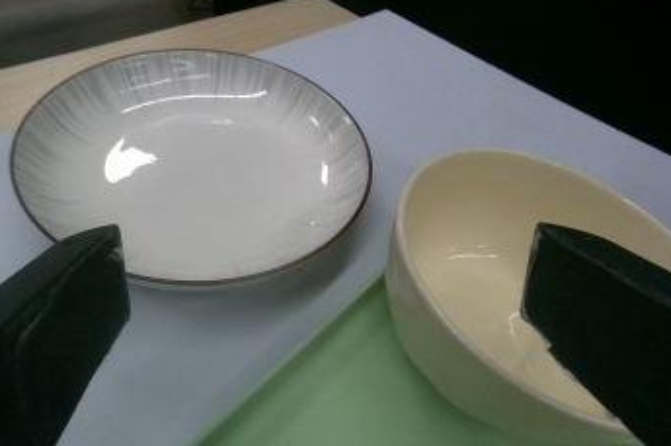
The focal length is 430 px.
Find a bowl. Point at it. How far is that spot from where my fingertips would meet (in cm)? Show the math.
Where the fingertips would meet: at (319, 240), depth ≈ 11.4 cm
Bowl: at (190, 147), depth ≈ 25.6 cm
Forward = object depth − fingertip depth = 25.6 − 11.4 = 14.2 cm
Right of the fingertips ≈ -6.6 cm
Down from the fingertips ≈ -4.7 cm
Total distance = √(forward² + right² + down²) = √(14.2² + (-6.6)² + (-4.7)²) = 16.3 cm
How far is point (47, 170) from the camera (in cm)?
21.1
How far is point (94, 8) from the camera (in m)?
1.43
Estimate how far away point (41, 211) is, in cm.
18.5
